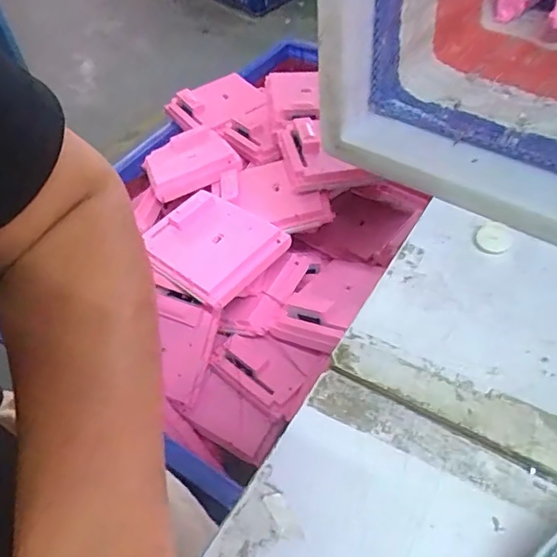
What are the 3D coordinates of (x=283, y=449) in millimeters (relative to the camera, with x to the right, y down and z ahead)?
(3, 95, 301)

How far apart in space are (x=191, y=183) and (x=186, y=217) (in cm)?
10.2

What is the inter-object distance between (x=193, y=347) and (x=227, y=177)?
0.825ft

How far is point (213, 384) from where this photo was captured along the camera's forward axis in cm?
70.4

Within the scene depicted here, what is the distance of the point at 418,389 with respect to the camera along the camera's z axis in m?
0.310

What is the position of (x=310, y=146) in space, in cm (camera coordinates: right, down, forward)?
(4.2, -17.3, 71.0)

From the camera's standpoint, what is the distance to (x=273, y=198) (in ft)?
2.453

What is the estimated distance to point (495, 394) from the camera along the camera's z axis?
303mm

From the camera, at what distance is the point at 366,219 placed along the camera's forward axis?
0.814 m

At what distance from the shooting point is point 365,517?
0.274 m

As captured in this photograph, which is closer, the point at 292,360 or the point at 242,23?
the point at 292,360

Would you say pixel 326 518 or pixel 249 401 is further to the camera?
pixel 249 401

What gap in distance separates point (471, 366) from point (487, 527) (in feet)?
0.283

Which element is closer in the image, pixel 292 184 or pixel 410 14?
pixel 410 14

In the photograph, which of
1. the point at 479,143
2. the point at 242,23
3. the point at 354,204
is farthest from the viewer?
the point at 242,23

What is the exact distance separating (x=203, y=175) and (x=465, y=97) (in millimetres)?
432

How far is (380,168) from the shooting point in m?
0.426

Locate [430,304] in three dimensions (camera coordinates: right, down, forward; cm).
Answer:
(9.7, 1.6, 34.6)

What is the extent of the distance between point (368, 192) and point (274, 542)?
590 mm

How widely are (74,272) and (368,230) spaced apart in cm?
57.0

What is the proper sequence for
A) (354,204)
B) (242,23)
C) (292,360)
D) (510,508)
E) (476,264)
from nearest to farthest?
(510,508) < (476,264) < (292,360) < (354,204) < (242,23)

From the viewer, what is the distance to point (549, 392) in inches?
11.88

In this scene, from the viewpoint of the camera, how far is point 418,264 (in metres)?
0.371
